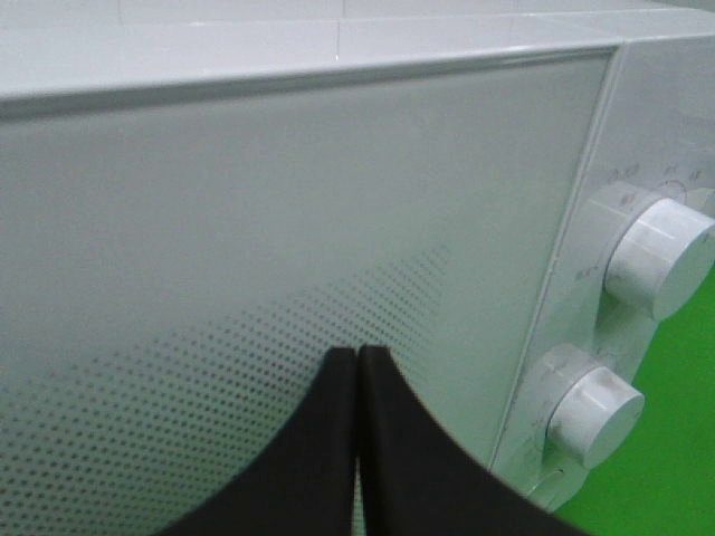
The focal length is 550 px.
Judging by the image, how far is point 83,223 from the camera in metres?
0.08

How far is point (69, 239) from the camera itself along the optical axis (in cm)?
7.8

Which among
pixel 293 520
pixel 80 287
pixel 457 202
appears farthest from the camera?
pixel 457 202

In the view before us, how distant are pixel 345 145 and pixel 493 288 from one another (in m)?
0.07

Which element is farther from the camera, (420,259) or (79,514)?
(420,259)

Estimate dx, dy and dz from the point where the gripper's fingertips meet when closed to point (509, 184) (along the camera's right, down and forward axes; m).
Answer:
(0.038, -0.046, 0.015)

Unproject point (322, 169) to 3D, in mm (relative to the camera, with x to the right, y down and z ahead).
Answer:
(-6, -13, 98)

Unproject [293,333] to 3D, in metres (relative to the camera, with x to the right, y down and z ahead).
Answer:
(-0.013, 0.018, 0.112)

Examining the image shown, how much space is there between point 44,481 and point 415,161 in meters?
0.09

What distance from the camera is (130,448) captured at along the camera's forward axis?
0.10m

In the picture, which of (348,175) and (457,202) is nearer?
(348,175)

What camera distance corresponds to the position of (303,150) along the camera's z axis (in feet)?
0.31

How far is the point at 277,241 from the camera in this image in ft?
0.33

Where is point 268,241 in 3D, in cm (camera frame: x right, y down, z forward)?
(-1.5, 0.0, 9.8)

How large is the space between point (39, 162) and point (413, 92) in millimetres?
63

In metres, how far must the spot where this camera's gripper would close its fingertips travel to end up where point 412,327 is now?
0.02

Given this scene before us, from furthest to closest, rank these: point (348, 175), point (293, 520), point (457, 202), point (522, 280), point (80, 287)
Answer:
point (522, 280), point (457, 202), point (348, 175), point (80, 287), point (293, 520)

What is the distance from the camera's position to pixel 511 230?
0.14 meters

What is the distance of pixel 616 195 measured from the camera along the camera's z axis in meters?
0.17

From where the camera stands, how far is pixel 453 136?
115 mm

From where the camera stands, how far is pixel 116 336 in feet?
0.29

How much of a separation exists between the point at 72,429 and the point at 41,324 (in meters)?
0.02

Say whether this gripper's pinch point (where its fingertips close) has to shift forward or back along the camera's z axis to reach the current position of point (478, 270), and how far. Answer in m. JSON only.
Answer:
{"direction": "forward", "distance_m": 0.024}

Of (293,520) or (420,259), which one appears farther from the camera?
(420,259)

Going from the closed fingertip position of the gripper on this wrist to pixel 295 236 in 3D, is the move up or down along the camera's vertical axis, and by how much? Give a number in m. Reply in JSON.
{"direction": "up", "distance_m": 0.033}

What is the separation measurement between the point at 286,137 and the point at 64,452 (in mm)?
64

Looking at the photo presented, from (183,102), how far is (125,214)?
0.02m
